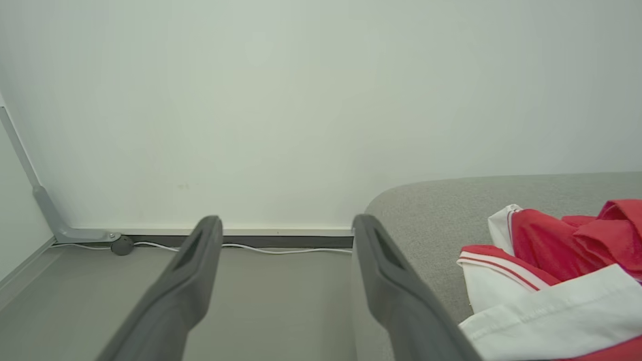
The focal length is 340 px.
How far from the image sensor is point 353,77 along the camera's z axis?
723 mm

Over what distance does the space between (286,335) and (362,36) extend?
62.2 centimetres

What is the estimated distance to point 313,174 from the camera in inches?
32.81

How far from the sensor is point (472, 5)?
0.65 metres

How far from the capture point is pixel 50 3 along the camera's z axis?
0.66 metres

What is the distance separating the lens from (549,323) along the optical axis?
23.7 cm

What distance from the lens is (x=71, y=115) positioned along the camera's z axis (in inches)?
30.20

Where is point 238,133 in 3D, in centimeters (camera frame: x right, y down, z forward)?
(-19.6, -11.3, 78.6)

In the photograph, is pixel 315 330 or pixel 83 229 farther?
pixel 83 229

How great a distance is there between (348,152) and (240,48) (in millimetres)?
332

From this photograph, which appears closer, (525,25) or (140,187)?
(525,25)

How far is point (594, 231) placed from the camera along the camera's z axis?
0.26m

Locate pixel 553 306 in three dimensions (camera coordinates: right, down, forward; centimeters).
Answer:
(15.6, 8.5, 23.8)

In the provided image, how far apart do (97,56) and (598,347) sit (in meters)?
0.92

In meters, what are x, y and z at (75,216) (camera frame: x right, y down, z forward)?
(-0.734, 0.106, 0.909)

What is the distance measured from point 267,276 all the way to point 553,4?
0.80 meters

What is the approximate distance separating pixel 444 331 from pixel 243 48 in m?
0.72

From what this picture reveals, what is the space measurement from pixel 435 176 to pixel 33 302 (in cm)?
105.8

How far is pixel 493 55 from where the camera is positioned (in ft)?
2.27

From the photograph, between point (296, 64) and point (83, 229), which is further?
point (83, 229)

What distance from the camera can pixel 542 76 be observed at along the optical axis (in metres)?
0.71
